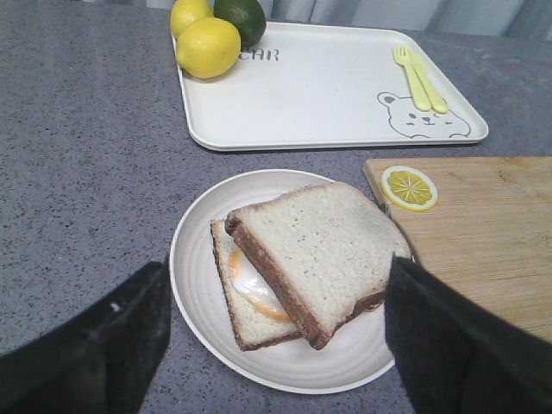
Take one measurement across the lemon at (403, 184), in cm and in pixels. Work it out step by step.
True size ≈ 5.9 cm
Opposite edges: (382, 174), (436, 201)
Size in pixels = √((436 − 382)² + (201 − 174)²) = 60 px
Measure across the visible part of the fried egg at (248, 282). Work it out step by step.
True size ≈ 5.7 cm
Opposite edges: (229, 258), (277, 319)
Size in pixels = √((277 − 229)² + (319 − 258)²) = 78 px
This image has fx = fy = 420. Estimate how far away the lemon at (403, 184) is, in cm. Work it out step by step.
Distance from the camera = focal length × true size ÷ size in pixels = 420 × 5.9 ÷ 60 = 41.3 cm
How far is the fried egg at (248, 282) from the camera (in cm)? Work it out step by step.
Distance from the camera = focal length × true size ÷ size in pixels = 420 × 5.7 ÷ 78 = 30.7 cm
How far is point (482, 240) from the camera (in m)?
0.405
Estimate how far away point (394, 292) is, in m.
0.103
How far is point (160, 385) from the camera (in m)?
0.277
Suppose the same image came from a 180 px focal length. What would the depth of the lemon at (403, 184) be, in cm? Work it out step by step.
Distance from the camera = focal length × true size ÷ size in pixels = 180 × 5.9 ÷ 60 = 17.7 cm
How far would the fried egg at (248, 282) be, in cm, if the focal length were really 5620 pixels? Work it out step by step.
Distance from the camera = focal length × true size ÷ size in pixels = 5620 × 5.7 ÷ 78 = 410.7 cm
